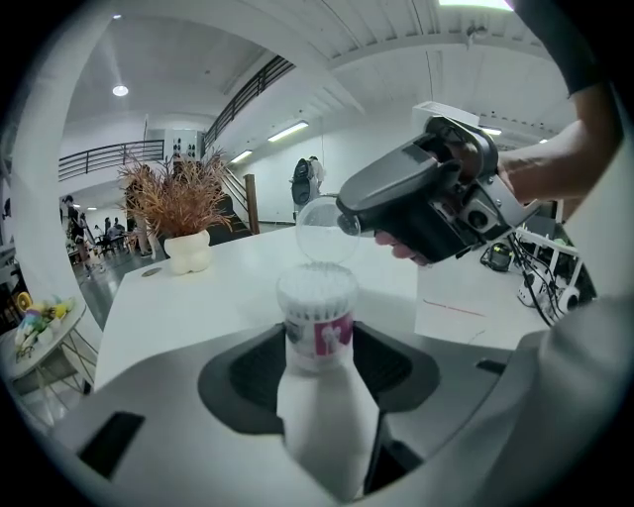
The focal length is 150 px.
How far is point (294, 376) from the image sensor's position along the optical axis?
0.332 feet

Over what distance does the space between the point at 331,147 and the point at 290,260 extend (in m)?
3.313

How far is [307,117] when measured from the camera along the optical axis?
2597mm

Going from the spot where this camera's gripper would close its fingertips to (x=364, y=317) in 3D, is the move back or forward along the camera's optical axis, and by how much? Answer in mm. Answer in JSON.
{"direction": "forward", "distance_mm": 57}

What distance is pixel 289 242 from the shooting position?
0.523m

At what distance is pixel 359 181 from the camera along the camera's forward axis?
100mm

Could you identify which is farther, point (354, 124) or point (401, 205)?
point (354, 124)

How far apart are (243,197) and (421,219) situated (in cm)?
369.5

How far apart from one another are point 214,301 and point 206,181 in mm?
241

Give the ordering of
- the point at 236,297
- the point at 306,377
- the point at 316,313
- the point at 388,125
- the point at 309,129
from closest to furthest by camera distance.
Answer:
the point at 316,313 < the point at 306,377 < the point at 236,297 < the point at 388,125 < the point at 309,129

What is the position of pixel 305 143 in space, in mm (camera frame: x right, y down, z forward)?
(-315, -2578, 3061)

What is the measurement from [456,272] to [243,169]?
643.7 cm

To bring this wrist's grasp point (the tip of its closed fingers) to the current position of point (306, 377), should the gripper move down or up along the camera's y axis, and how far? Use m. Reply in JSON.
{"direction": "down", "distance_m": 0.049}

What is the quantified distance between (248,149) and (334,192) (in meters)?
3.241

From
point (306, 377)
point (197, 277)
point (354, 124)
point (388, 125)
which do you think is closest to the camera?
point (306, 377)

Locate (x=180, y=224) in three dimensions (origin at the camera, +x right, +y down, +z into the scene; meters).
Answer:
(-0.273, -0.055, 0.231)

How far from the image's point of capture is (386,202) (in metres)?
0.099

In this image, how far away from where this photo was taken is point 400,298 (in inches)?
7.79

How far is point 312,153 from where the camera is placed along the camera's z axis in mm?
3059

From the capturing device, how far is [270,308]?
19.1 cm

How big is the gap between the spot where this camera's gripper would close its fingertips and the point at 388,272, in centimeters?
21.1

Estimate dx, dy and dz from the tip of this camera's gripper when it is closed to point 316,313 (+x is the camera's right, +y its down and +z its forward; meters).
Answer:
(-0.009, -0.020, -0.032)

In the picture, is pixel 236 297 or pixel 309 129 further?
pixel 309 129

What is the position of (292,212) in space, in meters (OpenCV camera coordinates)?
(-0.699, -1.064, 3.877)

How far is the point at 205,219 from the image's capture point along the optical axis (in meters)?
0.280

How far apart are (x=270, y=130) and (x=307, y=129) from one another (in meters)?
0.943

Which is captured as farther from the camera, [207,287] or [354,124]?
[354,124]
